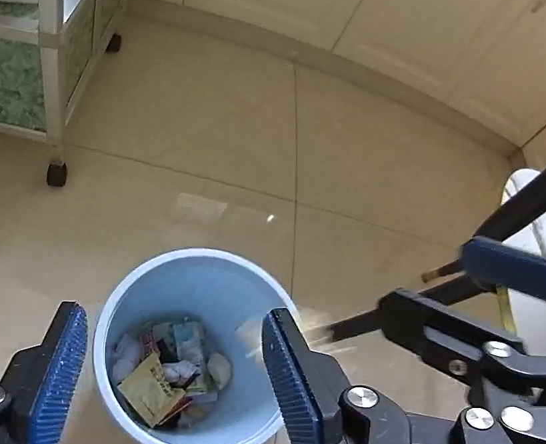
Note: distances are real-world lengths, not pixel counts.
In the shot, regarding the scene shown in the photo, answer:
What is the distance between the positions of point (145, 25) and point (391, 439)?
130.1cm

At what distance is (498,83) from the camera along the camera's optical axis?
125.7 cm

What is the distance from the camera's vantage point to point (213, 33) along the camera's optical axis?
4.014ft

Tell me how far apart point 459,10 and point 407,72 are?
29.2 centimetres

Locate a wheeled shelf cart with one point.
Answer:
(11,12)

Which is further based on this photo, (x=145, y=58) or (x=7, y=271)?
(x=145, y=58)

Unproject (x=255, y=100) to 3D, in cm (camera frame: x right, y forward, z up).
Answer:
(-4.3, 116.2, 33.6)

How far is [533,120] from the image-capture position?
1.366 meters

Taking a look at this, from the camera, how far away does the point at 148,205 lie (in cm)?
90.9

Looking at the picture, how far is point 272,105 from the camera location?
117.6cm

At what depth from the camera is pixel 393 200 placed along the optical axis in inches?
47.10

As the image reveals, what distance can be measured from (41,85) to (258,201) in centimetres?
55.4

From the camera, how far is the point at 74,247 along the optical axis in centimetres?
80.0

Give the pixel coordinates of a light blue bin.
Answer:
(205,279)

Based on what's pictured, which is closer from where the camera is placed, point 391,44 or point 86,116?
point 86,116

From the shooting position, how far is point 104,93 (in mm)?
987

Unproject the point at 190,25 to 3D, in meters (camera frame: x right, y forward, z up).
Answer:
(-0.232, 1.199, 0.604)

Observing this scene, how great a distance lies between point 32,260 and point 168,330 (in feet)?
1.060

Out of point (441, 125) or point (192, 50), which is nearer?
point (192, 50)
